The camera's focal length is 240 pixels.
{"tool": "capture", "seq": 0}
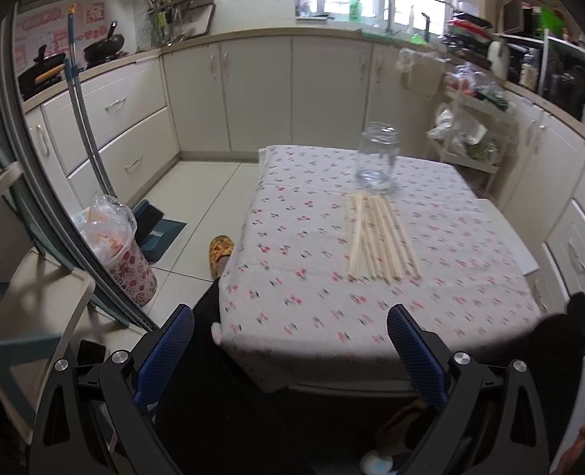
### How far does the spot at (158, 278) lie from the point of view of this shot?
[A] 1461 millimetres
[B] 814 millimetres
B

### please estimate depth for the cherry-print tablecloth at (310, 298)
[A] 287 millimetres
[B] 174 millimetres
A

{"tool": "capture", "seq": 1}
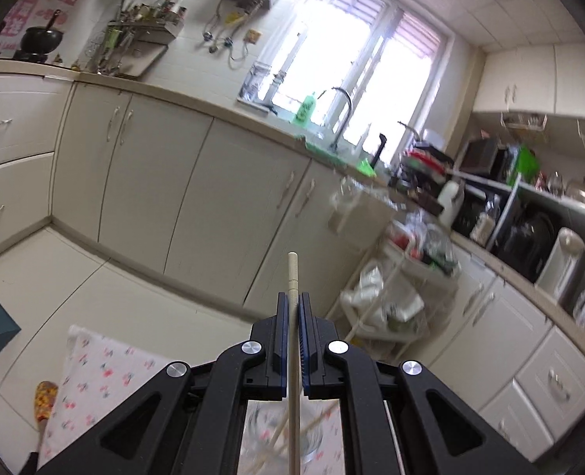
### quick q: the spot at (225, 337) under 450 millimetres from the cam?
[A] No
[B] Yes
A

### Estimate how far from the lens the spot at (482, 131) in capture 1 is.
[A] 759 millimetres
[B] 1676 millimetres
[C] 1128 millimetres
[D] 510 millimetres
C

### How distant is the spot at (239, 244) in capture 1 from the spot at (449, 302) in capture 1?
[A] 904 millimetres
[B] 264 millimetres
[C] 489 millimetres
A

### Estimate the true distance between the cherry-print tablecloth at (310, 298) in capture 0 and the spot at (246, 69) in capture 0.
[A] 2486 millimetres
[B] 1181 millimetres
B

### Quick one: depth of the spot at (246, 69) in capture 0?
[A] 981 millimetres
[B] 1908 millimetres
A

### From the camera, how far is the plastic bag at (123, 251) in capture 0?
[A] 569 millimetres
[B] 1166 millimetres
A

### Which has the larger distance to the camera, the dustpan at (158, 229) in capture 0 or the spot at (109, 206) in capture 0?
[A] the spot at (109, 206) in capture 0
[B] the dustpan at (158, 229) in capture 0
B

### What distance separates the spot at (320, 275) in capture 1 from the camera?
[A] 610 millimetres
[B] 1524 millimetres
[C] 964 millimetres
C

